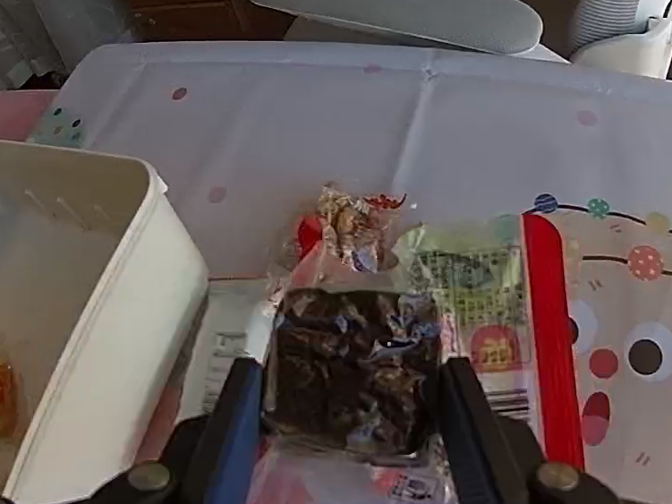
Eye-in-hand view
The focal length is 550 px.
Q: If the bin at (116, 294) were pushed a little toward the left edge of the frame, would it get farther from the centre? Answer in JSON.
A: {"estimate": "yes"}
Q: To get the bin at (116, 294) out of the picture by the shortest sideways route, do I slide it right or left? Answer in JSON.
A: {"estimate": "left"}
